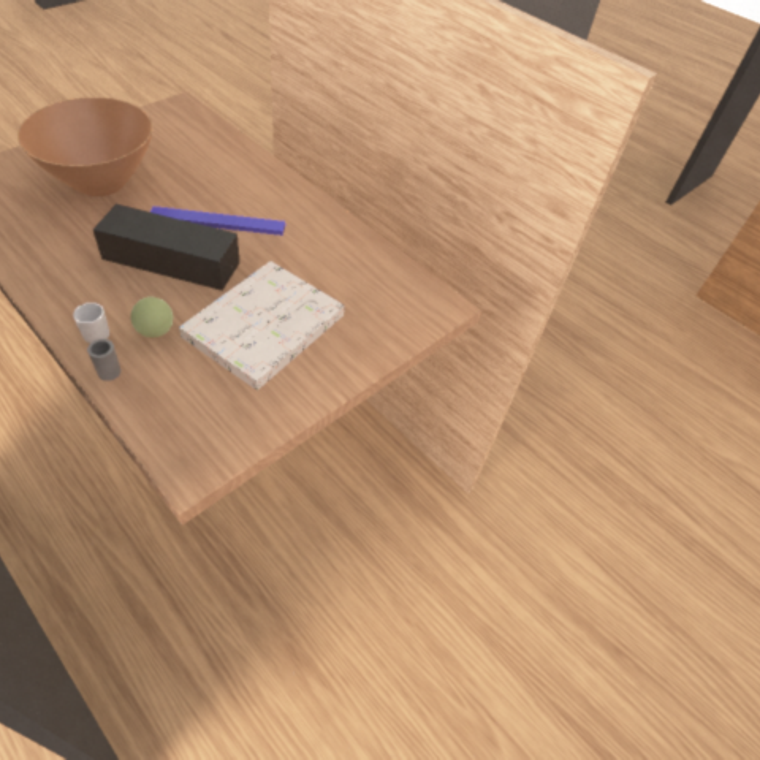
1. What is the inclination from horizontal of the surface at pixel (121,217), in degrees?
roughly 0 deg
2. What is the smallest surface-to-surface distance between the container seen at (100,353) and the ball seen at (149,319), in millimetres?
roughly 47 mm
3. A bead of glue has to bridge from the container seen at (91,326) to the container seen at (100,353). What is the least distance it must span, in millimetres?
roughly 40 mm
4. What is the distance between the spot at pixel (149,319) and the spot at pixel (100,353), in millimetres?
roughly 78 mm
